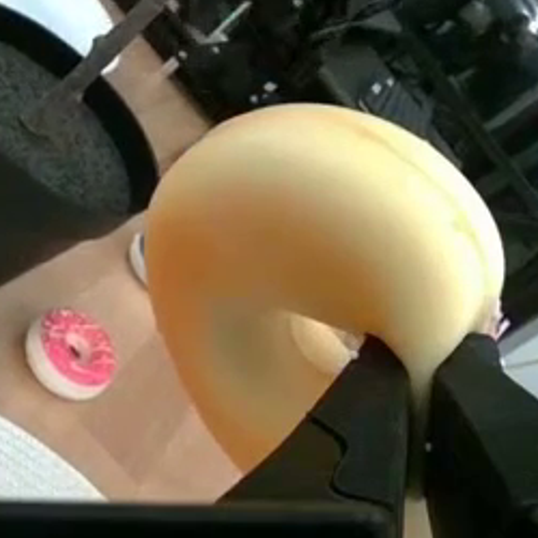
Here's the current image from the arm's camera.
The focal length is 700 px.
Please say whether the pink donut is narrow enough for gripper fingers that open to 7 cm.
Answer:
yes
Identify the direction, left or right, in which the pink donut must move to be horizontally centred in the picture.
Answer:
right
